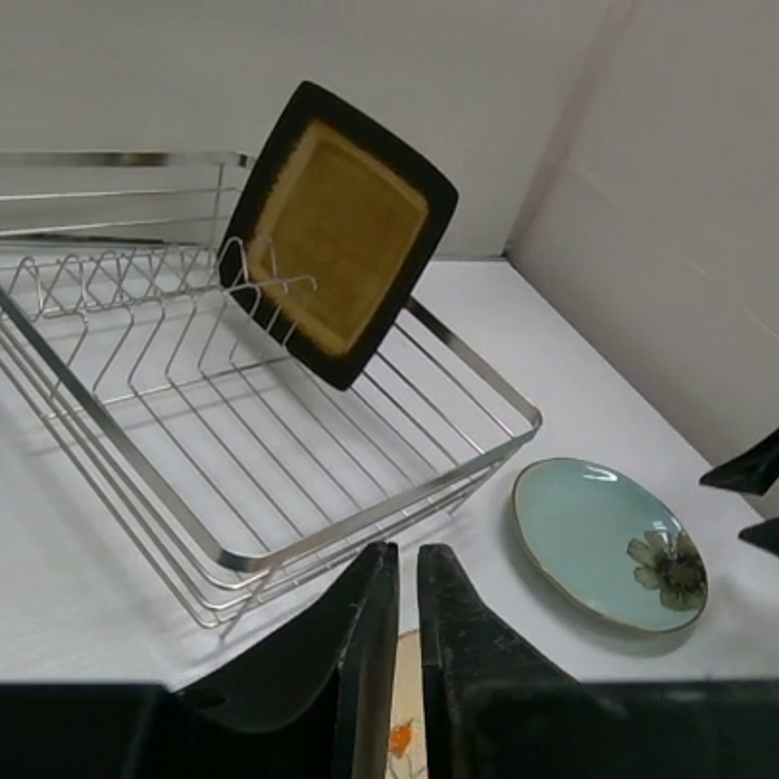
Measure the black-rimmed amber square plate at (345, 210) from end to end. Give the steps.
Actual size: about 19.8 cm
Opposite edges: (269, 332), (390, 131)
Apparent size = sqrt((390 - 269)^2 + (332 - 131)^2) = 235 px
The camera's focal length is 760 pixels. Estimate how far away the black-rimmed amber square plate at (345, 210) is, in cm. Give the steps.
Distance from the camera = focal length * actual size / apparent size = 760 * 19.8 / 235 = 64.0 cm
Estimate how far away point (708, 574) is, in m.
0.728
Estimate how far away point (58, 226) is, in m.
0.689
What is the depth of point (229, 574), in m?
0.506
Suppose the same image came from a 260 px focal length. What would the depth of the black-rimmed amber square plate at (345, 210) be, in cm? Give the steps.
Distance from the camera = focal length * actual size / apparent size = 260 * 19.8 / 235 = 21.9 cm
